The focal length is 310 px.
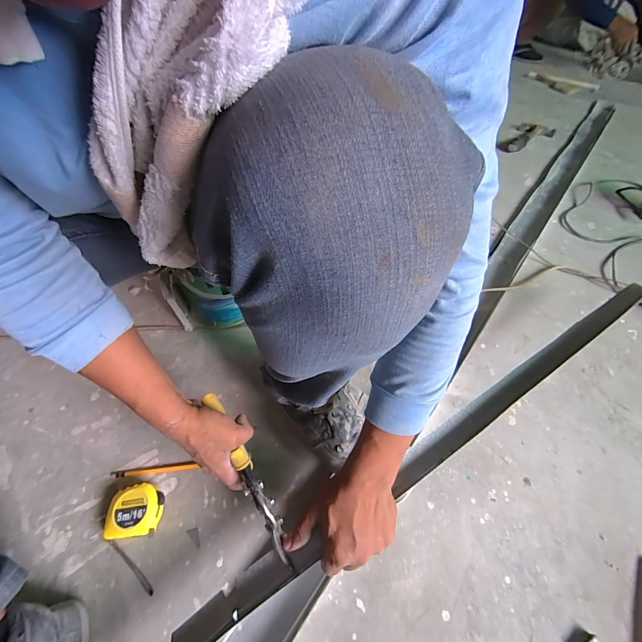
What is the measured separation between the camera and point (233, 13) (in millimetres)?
110

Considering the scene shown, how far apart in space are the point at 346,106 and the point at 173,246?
171 millimetres

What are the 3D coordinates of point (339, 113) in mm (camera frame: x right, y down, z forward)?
(7, -73, 109)

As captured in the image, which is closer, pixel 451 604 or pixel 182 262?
pixel 182 262

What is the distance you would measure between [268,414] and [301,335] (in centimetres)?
42.7

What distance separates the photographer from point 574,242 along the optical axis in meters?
0.874

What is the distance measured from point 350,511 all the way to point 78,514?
42.7 cm

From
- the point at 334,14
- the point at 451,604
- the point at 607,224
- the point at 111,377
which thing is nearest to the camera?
the point at 334,14

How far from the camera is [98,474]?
504 millimetres

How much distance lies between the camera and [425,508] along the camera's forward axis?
48.0cm

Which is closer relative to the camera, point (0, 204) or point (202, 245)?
point (202, 245)

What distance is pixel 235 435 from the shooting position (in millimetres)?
382

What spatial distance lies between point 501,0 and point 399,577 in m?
0.586

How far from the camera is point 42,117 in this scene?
0.183m

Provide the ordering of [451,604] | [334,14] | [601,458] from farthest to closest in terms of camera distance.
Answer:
[601,458], [451,604], [334,14]

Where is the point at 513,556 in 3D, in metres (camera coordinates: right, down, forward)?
(0.278, 0.340, 0.447)

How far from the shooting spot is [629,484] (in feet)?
1.650

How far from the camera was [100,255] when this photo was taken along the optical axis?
15.44 inches

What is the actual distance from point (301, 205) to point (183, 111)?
0.077 m

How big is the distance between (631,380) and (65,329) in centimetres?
92.8

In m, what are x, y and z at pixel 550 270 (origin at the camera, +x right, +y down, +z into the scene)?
(0.590, -0.131, 0.795)

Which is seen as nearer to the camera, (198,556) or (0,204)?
(0,204)

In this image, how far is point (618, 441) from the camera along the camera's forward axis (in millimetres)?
545
